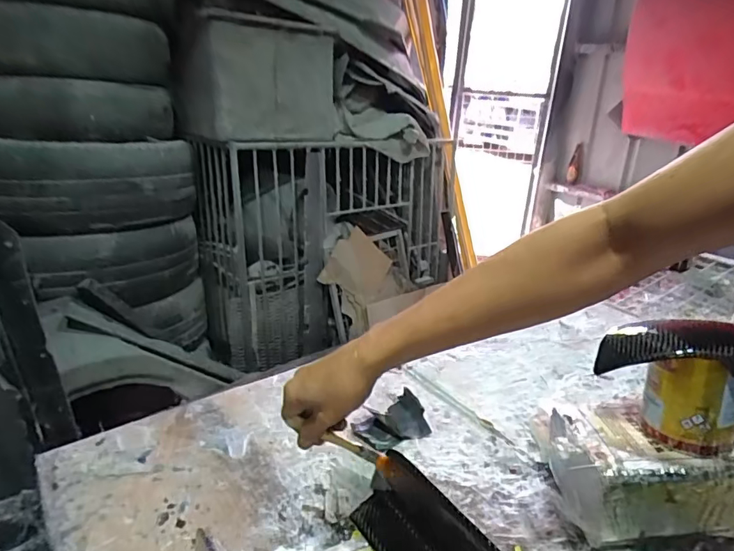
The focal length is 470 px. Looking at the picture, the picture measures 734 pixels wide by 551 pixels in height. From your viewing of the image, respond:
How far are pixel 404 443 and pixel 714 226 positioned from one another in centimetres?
55.5

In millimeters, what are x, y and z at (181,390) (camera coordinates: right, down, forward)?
(-552, 346, 1465)

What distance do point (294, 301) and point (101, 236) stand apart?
0.638 metres

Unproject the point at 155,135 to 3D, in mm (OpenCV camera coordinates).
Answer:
(-674, -450, 1573)

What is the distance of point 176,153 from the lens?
5.074 feet

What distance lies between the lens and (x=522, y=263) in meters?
0.378

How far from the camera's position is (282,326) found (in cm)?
177.5

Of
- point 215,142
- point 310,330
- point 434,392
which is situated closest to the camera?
point 434,392

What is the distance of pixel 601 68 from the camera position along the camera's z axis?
7.930 feet

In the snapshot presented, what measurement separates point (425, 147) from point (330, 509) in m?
1.502

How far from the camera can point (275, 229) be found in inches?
71.60

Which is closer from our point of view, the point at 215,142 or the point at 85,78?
the point at 85,78

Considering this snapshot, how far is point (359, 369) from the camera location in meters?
0.411

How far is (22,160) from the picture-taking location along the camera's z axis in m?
1.299

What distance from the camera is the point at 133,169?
1415mm

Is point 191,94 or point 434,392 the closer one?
point 434,392

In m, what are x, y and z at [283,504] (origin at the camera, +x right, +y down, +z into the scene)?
(-0.107, 0.298, 0.628)

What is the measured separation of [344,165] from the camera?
5.885 ft

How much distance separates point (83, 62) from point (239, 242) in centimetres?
63.8

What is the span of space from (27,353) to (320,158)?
1011 millimetres

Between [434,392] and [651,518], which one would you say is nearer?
[651,518]

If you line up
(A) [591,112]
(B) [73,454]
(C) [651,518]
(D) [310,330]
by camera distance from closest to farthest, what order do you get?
(C) [651,518] → (B) [73,454] → (D) [310,330] → (A) [591,112]

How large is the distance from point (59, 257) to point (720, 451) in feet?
5.062
